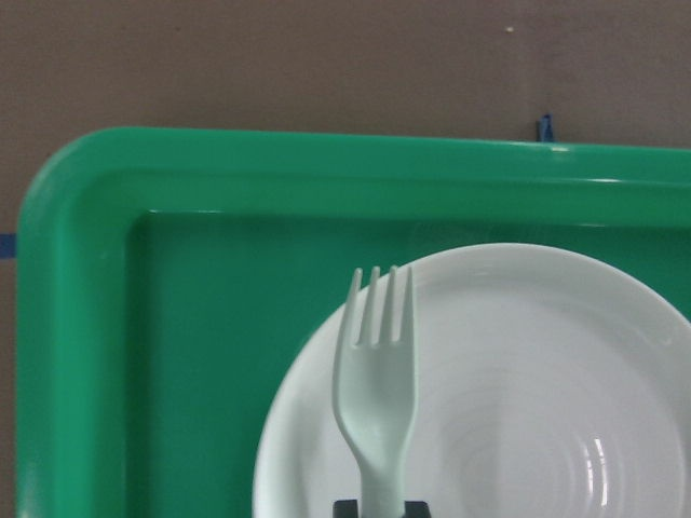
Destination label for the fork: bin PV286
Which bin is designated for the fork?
Bin PV286.

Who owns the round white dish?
The photo cannot show its owner.

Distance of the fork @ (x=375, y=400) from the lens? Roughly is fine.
15 cm

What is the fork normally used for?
Picking up and eating food.

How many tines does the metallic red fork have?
The fork is pale, not metallic red; it has four tines.

